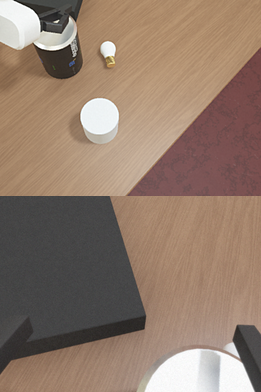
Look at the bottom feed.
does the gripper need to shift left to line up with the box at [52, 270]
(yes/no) Yes.
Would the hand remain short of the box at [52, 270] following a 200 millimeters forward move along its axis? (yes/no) No.
